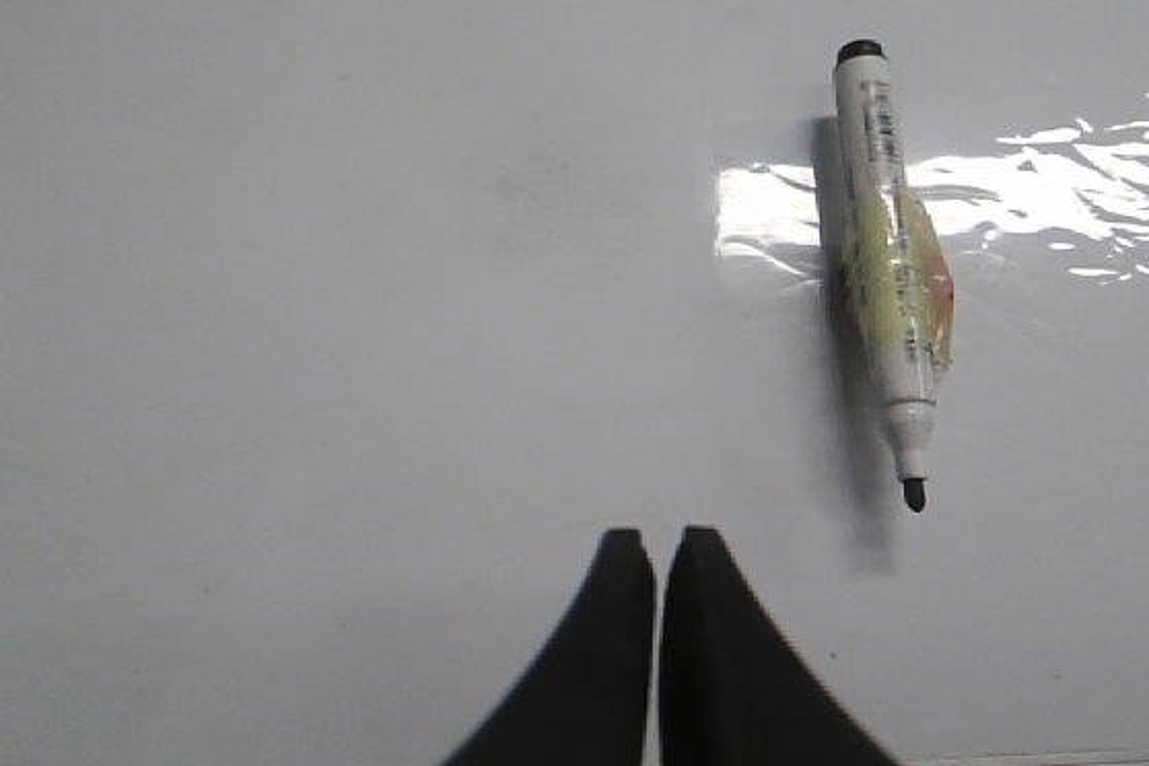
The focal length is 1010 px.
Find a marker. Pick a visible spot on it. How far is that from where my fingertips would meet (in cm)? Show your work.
Where the fingertips would meet: at (656, 601), depth ≈ 11.6 cm
Marker: at (894, 270), depth ≈ 25.6 cm
Forward = object depth − fingertip depth = 25.6 − 11.6 = 14.0 cm
Right of the fingertips ≈ 5.9 cm
Down from the fingertips ≈ -4.4 cm
Distance = √(forward² + right² + down²) = √(14.0² + 5.9² + (-4.4)²) = 15.8 cm
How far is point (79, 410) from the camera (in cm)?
26.6
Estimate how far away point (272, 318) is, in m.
0.28
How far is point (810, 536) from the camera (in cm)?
25.7
